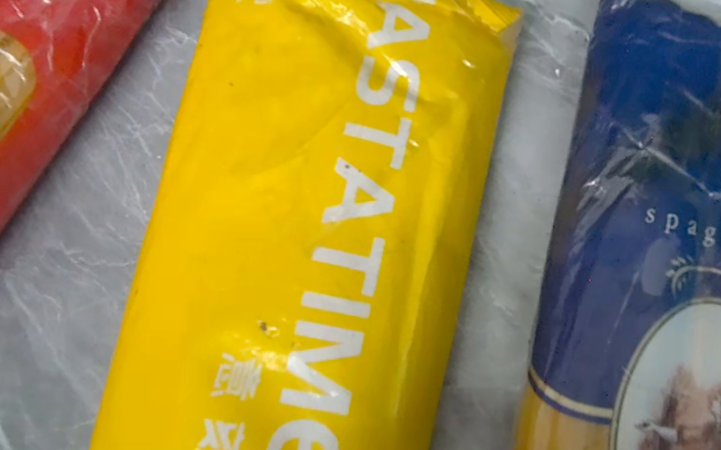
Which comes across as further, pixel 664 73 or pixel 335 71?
pixel 335 71

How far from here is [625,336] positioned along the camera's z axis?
0.395ft

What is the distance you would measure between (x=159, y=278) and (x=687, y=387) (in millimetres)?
125

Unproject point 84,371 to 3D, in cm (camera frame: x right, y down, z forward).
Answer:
(-7.2, 3.8, 19.3)

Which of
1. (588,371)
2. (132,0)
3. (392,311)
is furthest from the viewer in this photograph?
(132,0)

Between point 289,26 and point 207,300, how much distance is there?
6.7 centimetres

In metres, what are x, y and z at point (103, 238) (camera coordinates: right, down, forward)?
(-0.070, 0.004, 0.201)

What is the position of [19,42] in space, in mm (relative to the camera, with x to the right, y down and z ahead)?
(-86, -46, 190)

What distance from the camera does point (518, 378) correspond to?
0.505ft

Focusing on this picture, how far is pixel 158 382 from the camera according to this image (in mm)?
151

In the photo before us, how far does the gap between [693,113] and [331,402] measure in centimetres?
10.5

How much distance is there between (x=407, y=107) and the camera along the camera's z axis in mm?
154

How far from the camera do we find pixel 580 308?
0.126m

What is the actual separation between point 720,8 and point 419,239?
4.45 inches

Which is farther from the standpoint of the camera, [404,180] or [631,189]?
[404,180]

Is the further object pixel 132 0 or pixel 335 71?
pixel 132 0

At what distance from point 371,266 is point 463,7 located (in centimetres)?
7.1

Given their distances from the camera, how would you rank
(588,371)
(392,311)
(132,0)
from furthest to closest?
(132,0)
(392,311)
(588,371)

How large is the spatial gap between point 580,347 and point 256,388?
7.2cm

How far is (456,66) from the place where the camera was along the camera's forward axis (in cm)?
15.6

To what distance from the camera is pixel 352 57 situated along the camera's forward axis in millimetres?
158

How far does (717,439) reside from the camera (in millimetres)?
111

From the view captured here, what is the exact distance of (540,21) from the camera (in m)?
0.175
